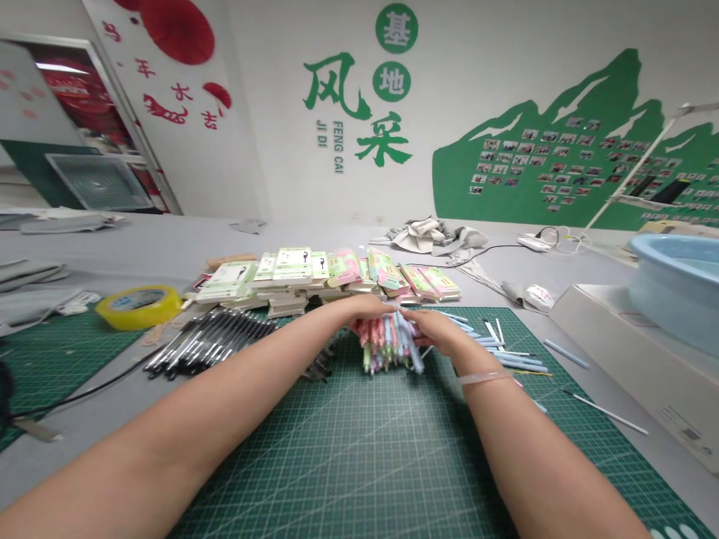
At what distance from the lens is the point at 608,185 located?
275.2 cm

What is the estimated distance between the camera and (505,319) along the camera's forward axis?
19.89 inches

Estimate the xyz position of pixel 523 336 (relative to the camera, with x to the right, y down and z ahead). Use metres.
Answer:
(0.352, 0.192, 0.453)

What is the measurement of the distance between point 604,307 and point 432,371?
14.46 inches

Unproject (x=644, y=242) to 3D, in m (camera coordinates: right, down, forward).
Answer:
(0.513, -0.065, 0.346)

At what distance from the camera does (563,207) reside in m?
2.992

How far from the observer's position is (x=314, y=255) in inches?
25.47

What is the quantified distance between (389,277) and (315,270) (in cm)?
17.6

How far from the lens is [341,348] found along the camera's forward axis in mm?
437

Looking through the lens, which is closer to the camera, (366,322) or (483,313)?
(366,322)

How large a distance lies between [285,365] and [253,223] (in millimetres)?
1054

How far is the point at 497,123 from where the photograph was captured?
7.272 feet

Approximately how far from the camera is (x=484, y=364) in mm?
276

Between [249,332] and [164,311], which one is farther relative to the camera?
[164,311]

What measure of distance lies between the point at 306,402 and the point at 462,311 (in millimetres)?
390

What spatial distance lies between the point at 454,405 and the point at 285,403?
24.4 centimetres

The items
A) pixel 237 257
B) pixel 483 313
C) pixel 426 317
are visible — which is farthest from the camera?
pixel 237 257

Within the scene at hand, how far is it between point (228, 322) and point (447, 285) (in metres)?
0.508

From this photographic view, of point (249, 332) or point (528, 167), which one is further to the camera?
point (528, 167)

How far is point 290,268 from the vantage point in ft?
1.704

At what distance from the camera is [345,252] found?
669mm

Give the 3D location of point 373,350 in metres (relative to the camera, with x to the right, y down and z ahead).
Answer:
(0.024, 0.171, 0.373)

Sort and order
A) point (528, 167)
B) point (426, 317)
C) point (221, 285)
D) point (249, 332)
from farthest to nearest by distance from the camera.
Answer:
1. point (528, 167)
2. point (221, 285)
3. point (249, 332)
4. point (426, 317)
